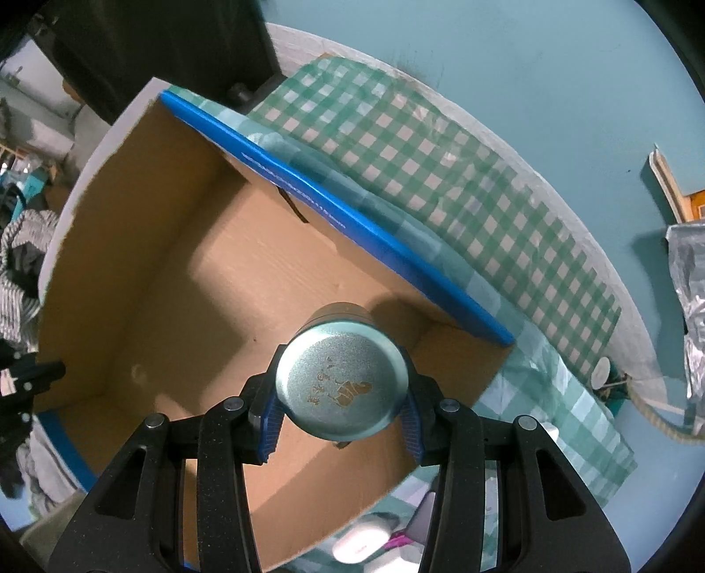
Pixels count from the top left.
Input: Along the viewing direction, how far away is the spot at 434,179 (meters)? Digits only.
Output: 0.542
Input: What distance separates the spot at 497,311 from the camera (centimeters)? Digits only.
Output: 19.3
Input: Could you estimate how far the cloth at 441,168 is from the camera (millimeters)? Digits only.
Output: 538
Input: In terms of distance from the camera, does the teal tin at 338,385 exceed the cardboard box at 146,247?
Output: nope
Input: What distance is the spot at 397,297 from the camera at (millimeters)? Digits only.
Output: 199
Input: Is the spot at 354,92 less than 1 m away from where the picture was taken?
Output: yep
